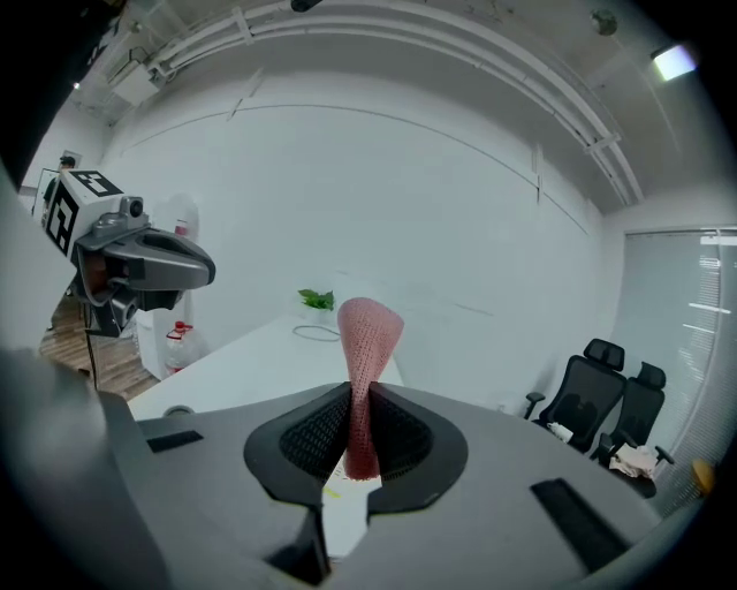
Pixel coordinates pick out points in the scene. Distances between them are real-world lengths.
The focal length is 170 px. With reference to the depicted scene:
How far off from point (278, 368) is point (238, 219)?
0.99 m

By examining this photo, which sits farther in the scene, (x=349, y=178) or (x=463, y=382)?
(x=463, y=382)

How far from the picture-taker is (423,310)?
100.9 cm

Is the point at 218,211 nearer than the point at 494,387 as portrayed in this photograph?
Yes

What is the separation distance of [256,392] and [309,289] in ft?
2.22

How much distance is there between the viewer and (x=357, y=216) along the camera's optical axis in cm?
93.9

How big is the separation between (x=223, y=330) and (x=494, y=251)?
1883 mm

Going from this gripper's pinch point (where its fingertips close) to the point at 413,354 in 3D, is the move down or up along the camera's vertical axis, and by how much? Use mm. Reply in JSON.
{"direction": "down", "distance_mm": 313}

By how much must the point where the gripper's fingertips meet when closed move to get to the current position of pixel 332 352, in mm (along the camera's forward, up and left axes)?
(572, -175, 136)

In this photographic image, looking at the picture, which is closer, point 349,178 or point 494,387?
point 349,178

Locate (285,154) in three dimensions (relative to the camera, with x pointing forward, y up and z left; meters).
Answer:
(0.863, 0.891, 0.523)

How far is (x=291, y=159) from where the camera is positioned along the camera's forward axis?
2.857 ft

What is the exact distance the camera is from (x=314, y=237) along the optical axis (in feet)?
3.09

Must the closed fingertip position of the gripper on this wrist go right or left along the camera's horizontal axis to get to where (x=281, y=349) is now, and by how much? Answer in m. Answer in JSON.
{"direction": "left", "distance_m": 0.299}

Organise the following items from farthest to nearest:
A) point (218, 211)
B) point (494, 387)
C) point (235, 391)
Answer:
point (494, 387) → point (218, 211) → point (235, 391)

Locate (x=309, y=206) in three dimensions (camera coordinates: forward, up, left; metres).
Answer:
(0.919, 0.516, 0.339)

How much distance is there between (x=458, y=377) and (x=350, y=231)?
3.934 feet

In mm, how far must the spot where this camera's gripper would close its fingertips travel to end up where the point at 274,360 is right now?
504

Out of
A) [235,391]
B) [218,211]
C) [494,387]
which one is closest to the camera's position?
[235,391]

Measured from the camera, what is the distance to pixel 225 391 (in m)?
0.29

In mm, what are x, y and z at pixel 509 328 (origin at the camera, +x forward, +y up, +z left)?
(1046, -241, -1027)

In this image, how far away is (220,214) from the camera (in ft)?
2.91

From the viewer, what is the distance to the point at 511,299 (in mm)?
1021

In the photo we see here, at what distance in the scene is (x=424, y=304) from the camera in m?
1.01

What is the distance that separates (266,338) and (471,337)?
3.831 feet

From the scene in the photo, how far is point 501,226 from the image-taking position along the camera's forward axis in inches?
37.96

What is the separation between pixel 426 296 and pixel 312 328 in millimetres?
666
